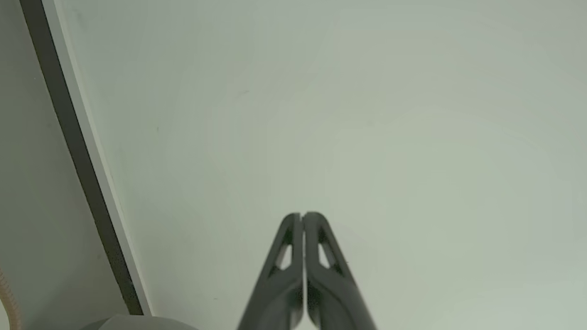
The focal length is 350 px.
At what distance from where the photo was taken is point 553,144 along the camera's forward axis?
66.9 centimetres

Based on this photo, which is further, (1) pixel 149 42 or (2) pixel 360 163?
(2) pixel 360 163

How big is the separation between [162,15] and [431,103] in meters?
0.498

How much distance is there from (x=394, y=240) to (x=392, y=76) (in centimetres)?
37.2

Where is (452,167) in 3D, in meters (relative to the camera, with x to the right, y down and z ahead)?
(0.322, 0.004, 0.703)

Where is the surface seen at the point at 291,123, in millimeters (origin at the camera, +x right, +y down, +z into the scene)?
(-5, -79, 679)

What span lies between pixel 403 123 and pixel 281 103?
0.767 ft

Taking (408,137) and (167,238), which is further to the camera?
(167,238)

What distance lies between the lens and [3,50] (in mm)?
570

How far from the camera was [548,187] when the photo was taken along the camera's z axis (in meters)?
0.709

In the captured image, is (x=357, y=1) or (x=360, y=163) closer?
(x=357, y=1)

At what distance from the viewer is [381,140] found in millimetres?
686

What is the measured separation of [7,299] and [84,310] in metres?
0.413

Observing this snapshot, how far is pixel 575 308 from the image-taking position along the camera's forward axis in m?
0.848

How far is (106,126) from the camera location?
2.294ft

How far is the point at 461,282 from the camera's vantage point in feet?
2.731

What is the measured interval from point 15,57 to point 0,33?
4.4 cm

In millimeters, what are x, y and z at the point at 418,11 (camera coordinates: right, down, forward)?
(206, -253, 587)

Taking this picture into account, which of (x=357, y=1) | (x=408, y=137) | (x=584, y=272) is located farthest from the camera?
(x=584, y=272)

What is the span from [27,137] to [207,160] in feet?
1.046

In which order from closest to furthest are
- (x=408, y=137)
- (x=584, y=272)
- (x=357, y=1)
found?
1. (x=357, y=1)
2. (x=408, y=137)
3. (x=584, y=272)

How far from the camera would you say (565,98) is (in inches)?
24.85

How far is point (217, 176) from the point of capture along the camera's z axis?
736 millimetres
